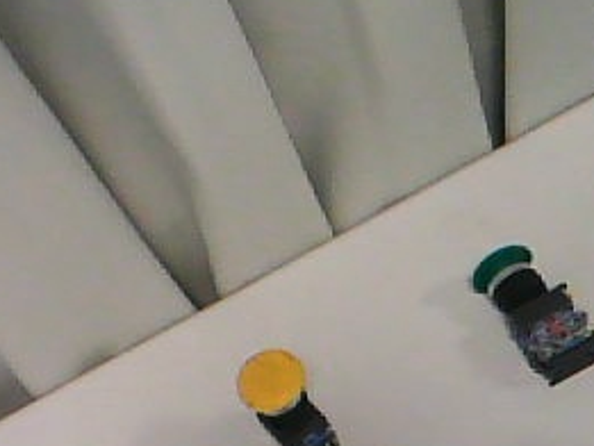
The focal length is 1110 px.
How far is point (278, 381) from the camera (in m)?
0.605
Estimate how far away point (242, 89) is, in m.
0.614
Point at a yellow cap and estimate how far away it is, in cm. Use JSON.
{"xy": [274, 378], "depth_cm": 60.7}
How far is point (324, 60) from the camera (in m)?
0.636
